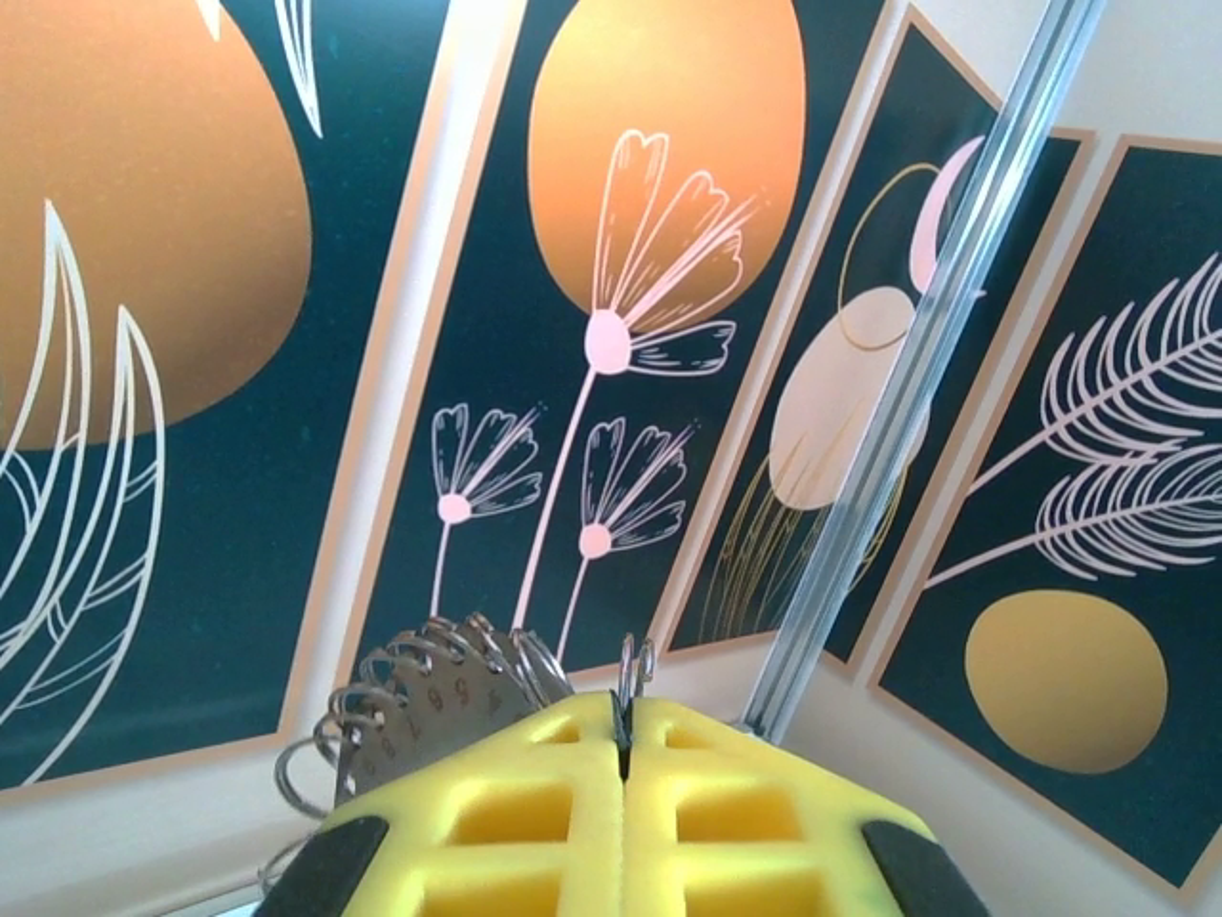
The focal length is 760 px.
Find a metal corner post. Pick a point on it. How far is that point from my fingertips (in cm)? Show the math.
Where the fingertips would meet: at (618, 737), depth ≈ 9.4 cm
Metal corner post: at (867, 472), depth ≈ 86.7 cm
Ahead = object depth − fingertip depth = 86.7 − 9.4 = 77.3 cm
Right of the fingertips ≈ 29.8 cm
Down from the fingertips ≈ -2.3 cm
Total distance = √(ahead² + right² + down²) = √(77.3² + 29.8² + (-2.3)²) = 82.9 cm
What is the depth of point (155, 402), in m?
0.368
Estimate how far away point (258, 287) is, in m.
0.378
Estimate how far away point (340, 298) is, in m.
0.407
